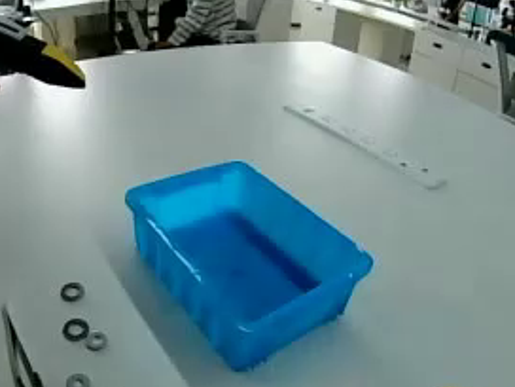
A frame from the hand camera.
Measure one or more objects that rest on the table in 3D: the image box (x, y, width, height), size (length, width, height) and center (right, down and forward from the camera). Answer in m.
blue plastic bin: [125, 161, 248, 209], [0.174, 0.129, 0.053], [-0.013, 0.045, 0.306] m

